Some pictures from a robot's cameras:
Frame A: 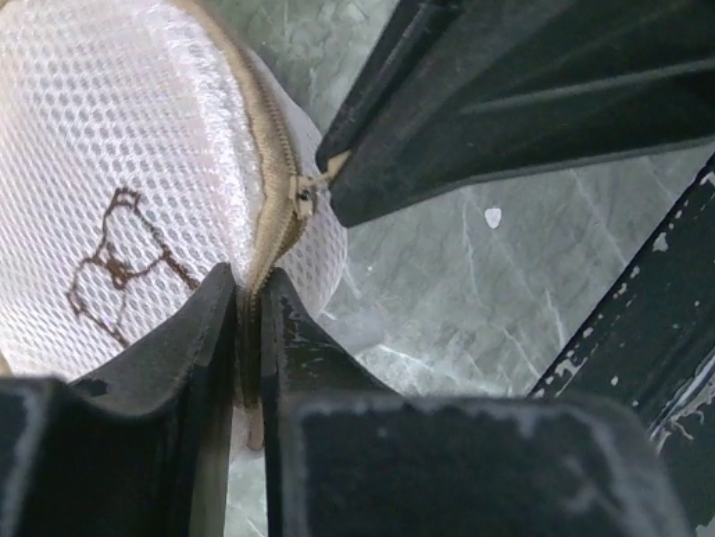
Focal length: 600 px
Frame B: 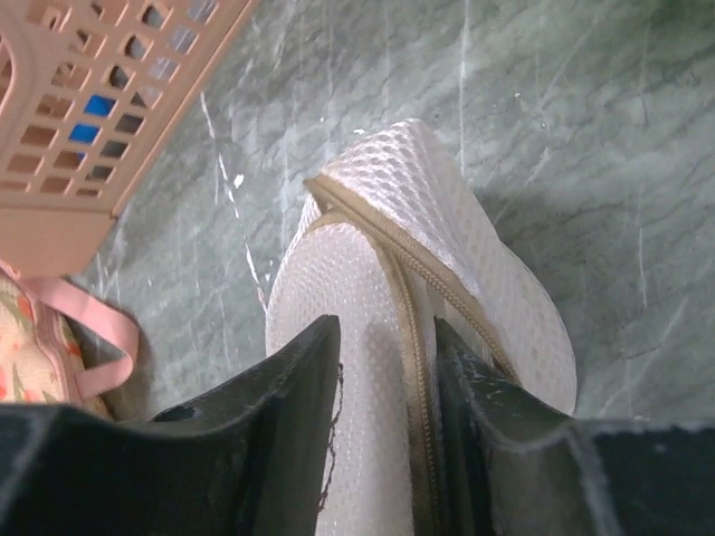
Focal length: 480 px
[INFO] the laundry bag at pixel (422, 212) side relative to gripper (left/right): right
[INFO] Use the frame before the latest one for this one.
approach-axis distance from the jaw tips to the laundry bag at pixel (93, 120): 43 millimeters
